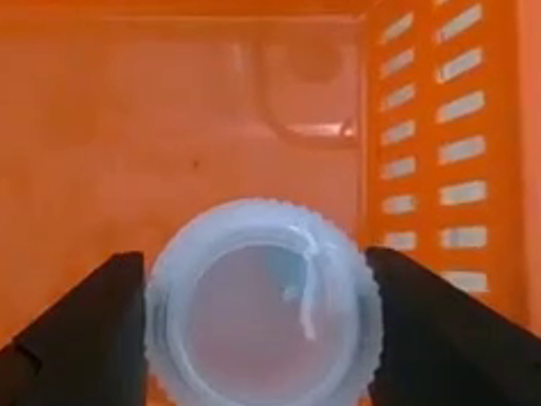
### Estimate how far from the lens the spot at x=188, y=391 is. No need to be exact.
roughly 3 in

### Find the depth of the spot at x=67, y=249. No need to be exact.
roughly 6 in

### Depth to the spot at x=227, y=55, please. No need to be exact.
roughly 6 in

